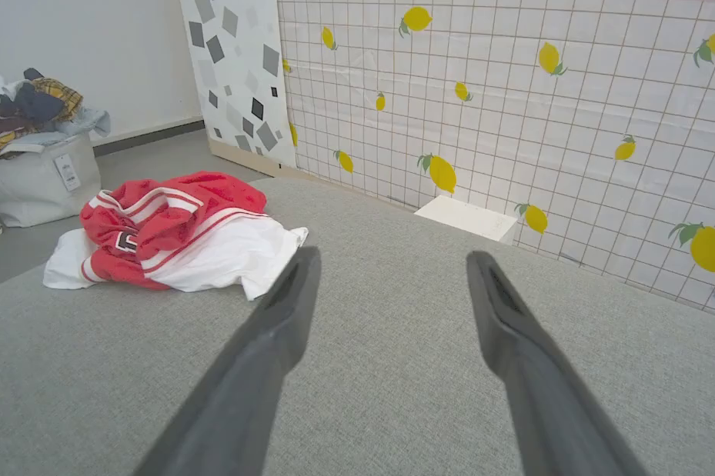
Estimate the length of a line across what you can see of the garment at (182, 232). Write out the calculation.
Physical span ≈ 20.7 cm
Edges: (84, 227), (303, 240)
Span in pixels = √((303 - 84)² + (240 - 227)²) = 219 px
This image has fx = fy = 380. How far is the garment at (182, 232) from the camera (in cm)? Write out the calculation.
Depth = focal length · physical span / span in pixels = 380 · 20.7 / 219 = 35.9 cm
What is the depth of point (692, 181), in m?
0.69
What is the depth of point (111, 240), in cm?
34.8
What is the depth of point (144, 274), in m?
0.34
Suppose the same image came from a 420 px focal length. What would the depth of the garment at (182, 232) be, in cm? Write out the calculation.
Depth = focal length · physical span / span in pixels = 420 · 20.7 / 219 = 39.7 cm
